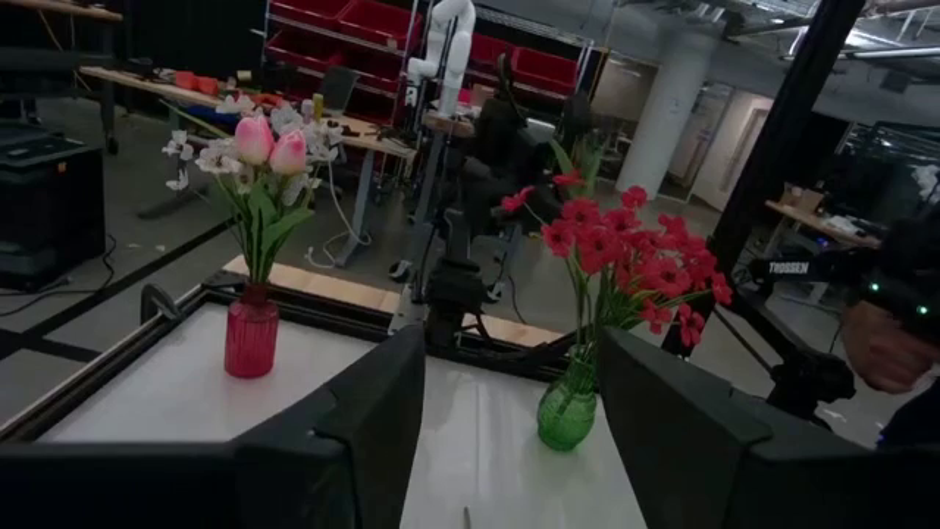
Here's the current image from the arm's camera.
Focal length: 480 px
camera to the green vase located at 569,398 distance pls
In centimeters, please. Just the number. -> 60.4
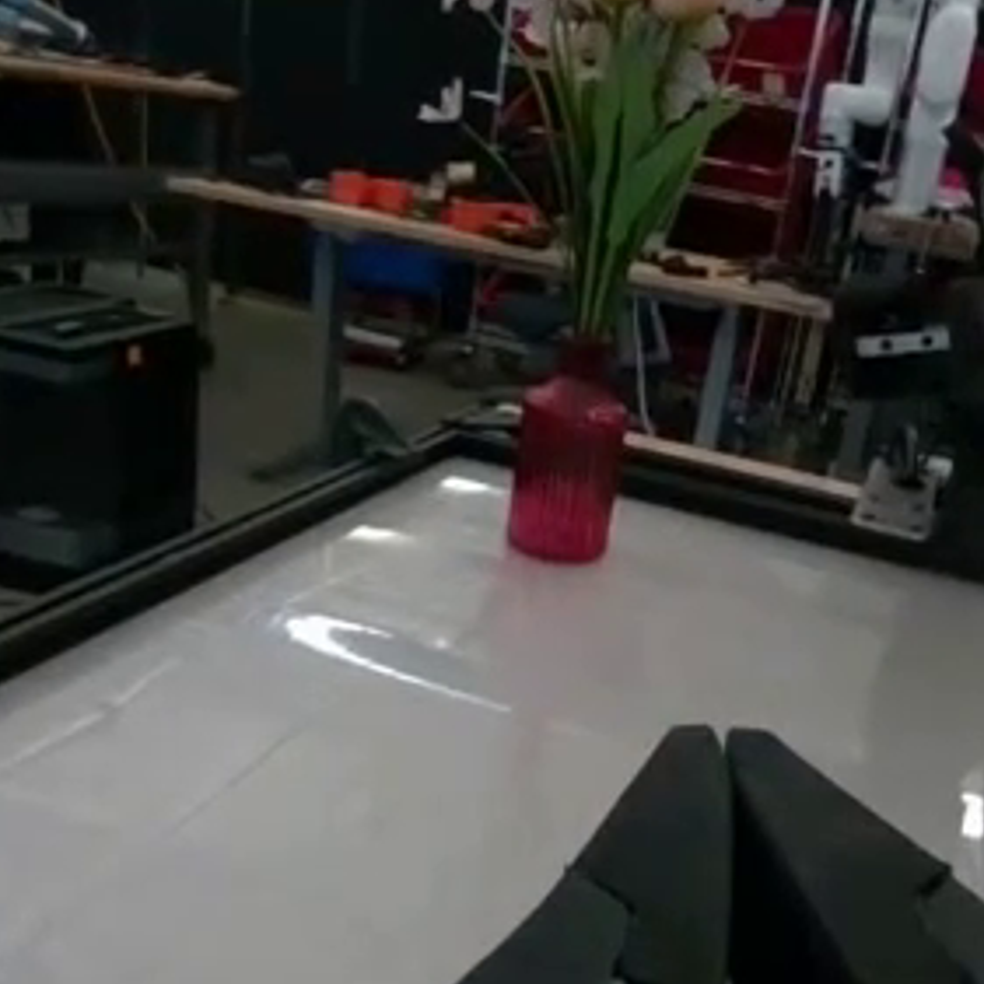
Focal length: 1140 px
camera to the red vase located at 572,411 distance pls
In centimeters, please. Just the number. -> 62.2
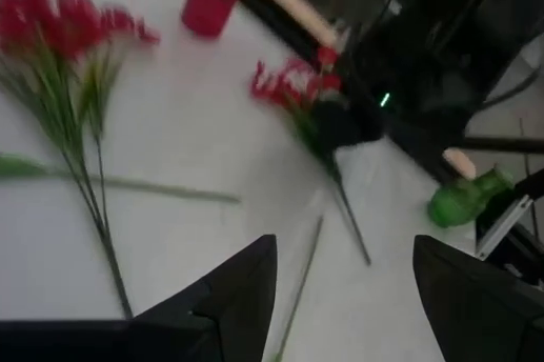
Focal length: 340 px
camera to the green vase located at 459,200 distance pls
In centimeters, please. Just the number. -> 56.0
